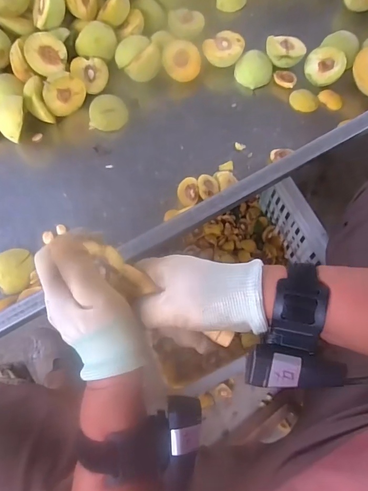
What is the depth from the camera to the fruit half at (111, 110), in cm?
54.3
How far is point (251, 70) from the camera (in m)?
0.542
